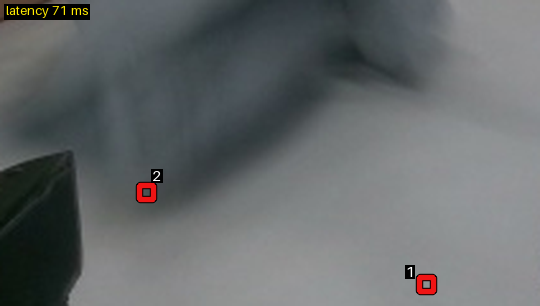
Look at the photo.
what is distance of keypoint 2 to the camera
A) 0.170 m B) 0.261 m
B)
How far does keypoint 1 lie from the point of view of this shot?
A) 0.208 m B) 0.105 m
A)
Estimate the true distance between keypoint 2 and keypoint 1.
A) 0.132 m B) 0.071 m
A)
